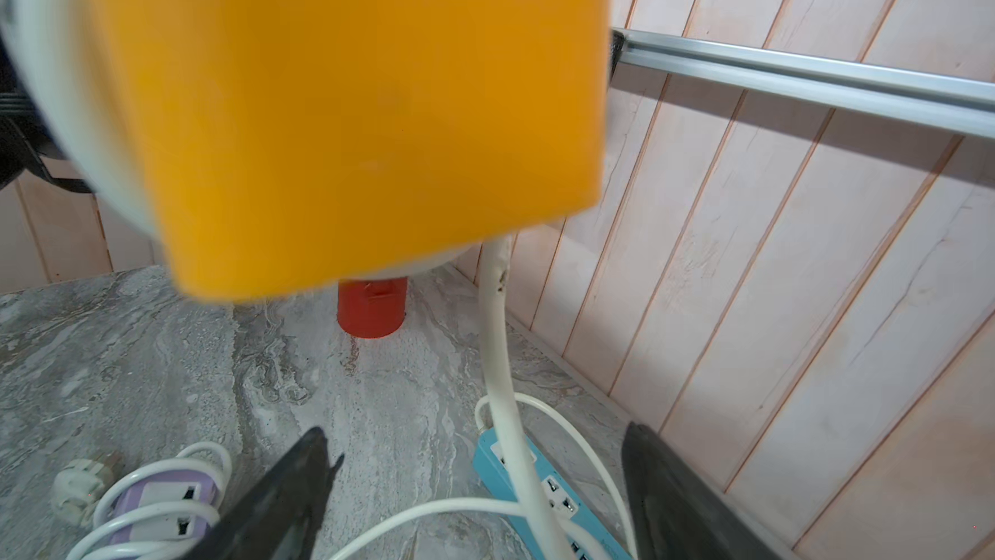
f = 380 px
<question>what correction lines the end effector up with the blue power strip seen at (565, 501)? horizontal and vertical</question>
<answer>7.2 centimetres to the right and 25.6 centimetres down, roughly.</answer>
<question>Tell me the along-axis distance from the gripper's tips to the blue power strip seen at (565, 501).</question>
<answer>Still 13.6 centimetres.</answer>
